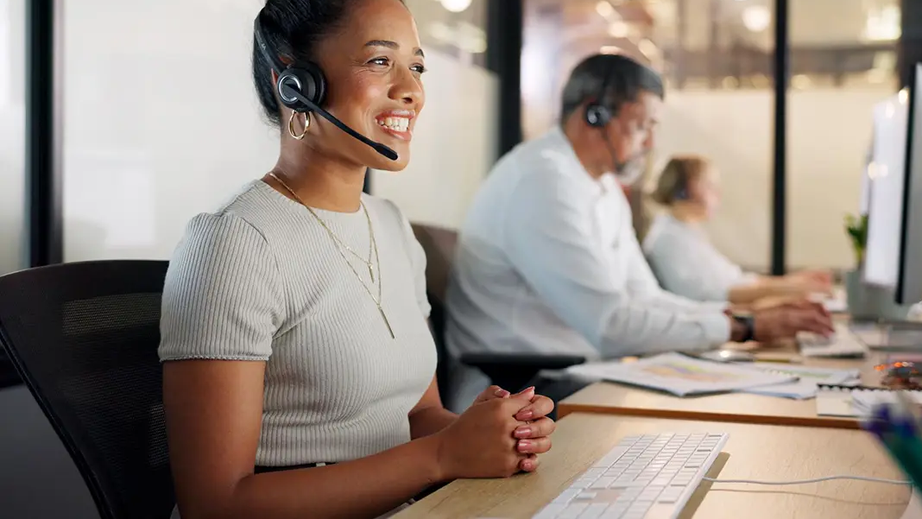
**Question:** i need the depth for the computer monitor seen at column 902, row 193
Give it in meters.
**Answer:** It's roughly 2.237 meters from the lens.

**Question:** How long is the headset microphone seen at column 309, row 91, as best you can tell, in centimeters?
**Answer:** around 23.6 centimeters

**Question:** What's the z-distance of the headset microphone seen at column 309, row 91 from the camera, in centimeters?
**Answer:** That's 191.4 centimeters.

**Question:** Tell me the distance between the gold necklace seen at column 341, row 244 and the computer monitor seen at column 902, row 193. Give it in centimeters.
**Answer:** roughly 85.9 centimeters

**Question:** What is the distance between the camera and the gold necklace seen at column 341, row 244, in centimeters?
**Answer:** Its depth is about 193.3 centimeters.

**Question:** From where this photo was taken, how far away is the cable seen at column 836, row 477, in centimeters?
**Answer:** Looks like 169.3 centimeters.

